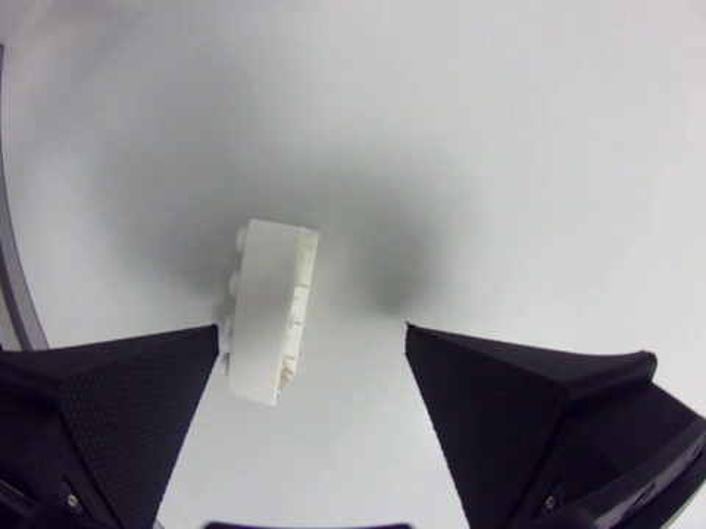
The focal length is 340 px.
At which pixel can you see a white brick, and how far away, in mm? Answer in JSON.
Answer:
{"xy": [272, 310], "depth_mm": 108}

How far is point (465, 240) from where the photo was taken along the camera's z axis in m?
0.133

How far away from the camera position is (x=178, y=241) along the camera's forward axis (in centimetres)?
13.9

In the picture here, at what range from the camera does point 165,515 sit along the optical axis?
15.3cm

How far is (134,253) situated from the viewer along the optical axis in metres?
0.141

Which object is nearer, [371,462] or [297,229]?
[297,229]

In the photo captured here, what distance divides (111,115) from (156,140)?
4.3 centimetres

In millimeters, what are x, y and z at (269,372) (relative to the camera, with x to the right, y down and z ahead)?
(-28, 38, 111)

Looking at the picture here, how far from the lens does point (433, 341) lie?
101 millimetres

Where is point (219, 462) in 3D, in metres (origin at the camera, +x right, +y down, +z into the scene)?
(-0.067, 0.107, 0.146)

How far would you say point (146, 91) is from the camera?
0.136 meters

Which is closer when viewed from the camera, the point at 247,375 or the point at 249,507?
the point at 247,375

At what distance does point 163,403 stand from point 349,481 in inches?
4.35

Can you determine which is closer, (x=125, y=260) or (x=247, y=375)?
(x=247, y=375)

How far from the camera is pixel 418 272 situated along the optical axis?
5.30 inches

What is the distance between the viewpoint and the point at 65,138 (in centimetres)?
14.0

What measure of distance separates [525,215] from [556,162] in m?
0.031

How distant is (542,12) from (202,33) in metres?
0.187
